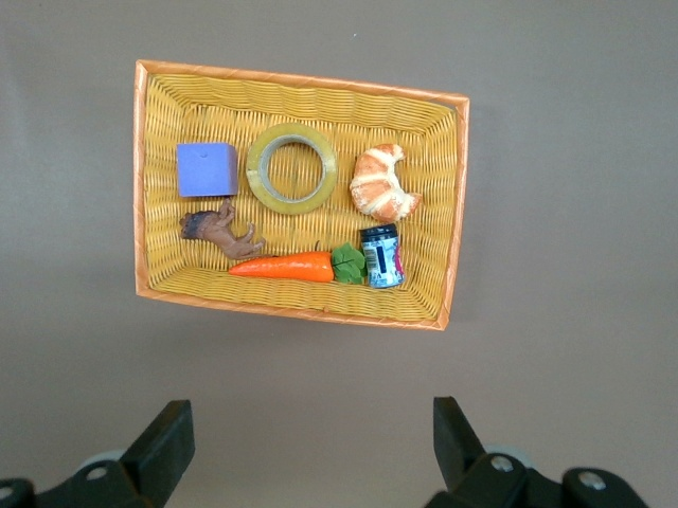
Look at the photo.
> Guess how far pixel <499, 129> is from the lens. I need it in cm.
About 54.9cm from the camera.
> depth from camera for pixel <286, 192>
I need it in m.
The camera is 0.561m from pixel <286, 192>.
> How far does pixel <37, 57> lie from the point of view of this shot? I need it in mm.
I'd estimate 535mm.
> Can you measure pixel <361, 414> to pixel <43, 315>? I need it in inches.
Roughly 18.8in in a straight line.
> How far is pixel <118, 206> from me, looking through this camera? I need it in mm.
The depth is 560mm.
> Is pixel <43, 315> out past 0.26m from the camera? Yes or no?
Yes
